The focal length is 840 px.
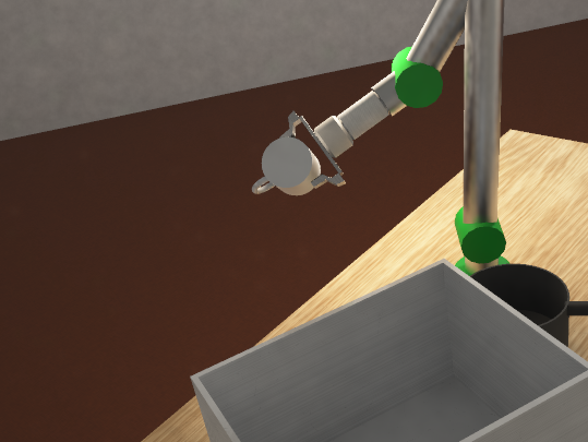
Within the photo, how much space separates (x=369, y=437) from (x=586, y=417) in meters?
0.346

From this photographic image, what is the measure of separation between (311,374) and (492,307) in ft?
0.869

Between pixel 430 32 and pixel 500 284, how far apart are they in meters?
0.433

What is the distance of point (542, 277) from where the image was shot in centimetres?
136.0

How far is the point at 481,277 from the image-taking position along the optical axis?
4.538ft

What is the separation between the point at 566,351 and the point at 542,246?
0.591 m

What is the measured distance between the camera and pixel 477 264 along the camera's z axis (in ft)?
4.771

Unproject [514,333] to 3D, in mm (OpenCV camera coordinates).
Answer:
(287, 146, 1095)

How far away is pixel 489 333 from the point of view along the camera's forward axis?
1156 mm

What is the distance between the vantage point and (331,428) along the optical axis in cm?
123.1

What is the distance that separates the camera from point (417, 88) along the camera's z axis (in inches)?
52.61

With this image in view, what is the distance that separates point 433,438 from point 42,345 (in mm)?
1862

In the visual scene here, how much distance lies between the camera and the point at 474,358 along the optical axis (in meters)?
1.227

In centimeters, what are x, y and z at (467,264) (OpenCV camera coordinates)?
(30.4, 7.6, 147.2)

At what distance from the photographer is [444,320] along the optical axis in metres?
1.250

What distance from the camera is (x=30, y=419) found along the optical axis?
2.461 m

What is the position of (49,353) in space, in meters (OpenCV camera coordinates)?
(-0.790, 0.427, 2.719)
